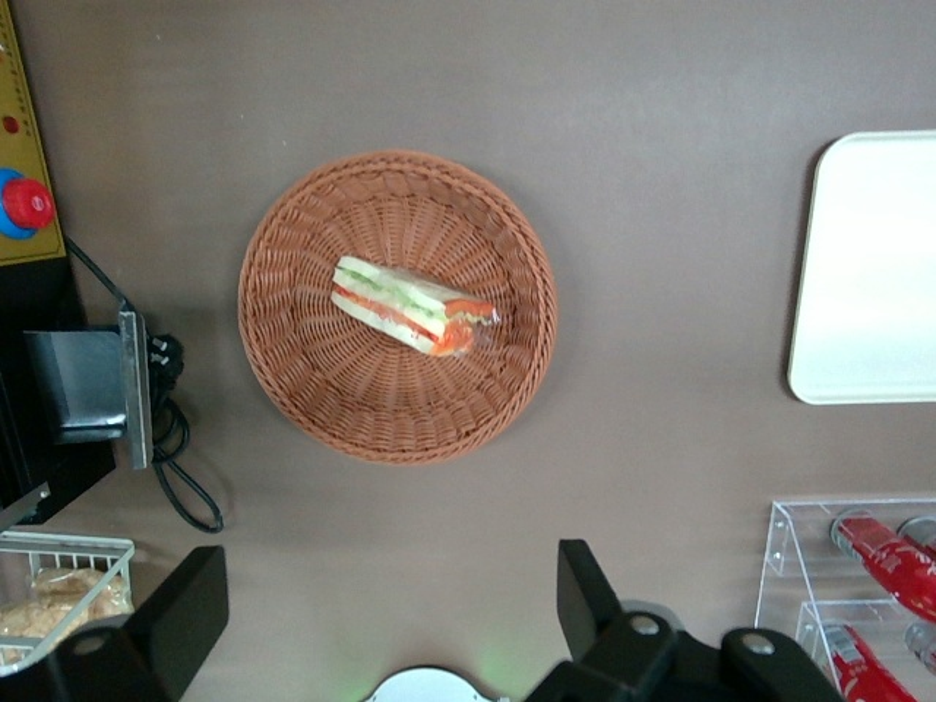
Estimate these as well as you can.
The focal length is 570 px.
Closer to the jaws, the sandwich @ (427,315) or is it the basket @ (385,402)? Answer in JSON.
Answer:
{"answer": "sandwich"}
